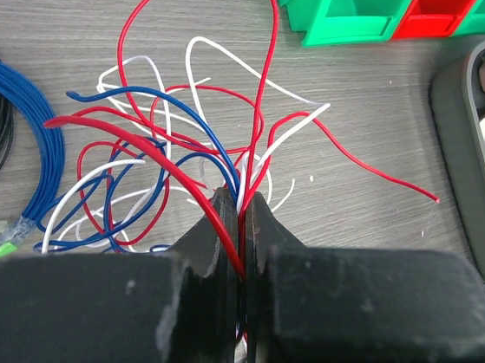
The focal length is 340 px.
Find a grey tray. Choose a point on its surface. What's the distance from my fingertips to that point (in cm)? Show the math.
Where the fingertips would meet: at (240, 198), depth ~ 14.9 cm
Grey tray: at (458, 99), depth ~ 39.9 cm
Forward = object depth - fingertip depth = 39.9 - 14.9 = 25.0 cm
Right of the fingertips ~ 25.2 cm
Down from the fingertips ~ -8.7 cm
Distance = sqrt(forward**2 + right**2 + down**2) = sqrt(25.0**2 + 25.2**2 + (-8.7)**2) = 36.5 cm
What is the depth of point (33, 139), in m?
0.240
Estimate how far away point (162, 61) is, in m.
0.288
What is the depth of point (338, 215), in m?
0.364
